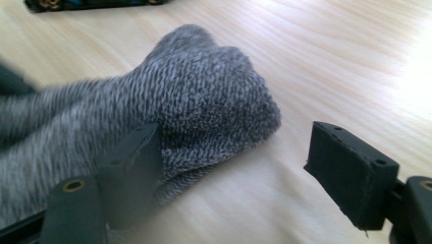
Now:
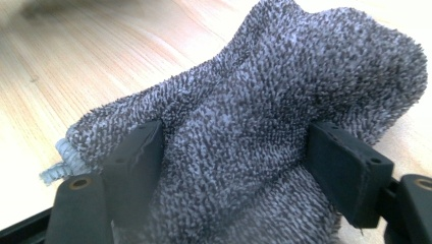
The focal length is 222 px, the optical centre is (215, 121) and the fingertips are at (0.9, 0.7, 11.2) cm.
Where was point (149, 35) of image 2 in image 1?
[102, 44]
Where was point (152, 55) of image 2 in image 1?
[98, 60]
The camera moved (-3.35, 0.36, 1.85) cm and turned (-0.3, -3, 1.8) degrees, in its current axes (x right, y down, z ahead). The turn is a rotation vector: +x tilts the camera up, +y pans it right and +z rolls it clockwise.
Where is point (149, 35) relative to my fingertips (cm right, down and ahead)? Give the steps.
In image 1: (102, 44)
Lens distortion: small
Corrected for the turn = (102, 44) rotated by (0.3, 3, -1.8) degrees = (114, 48)
Shift in x = 114 - 149 = -35 px
Pixels from centre = 114 - 215 = -101 px
Depth = (focal length * move right - pixels from centre * move ahead) / shift = (222 * (-3.35) - (-101) * 1.85) / (-35) = (-743.7 - (-186.85)) / (-35) = -556.85 / (-35) = 15.9 cm
Right of the camera: about -4.8 cm
Down from the camera: about -6.3 cm
Offset = (right, down, depth) - fingertips = (-4.8, -6.3, 15.9) - (0.9, 0.7, 11.2) = (-5.7, -7.0, 4.7) cm
Is that point where the fingertips would close? no
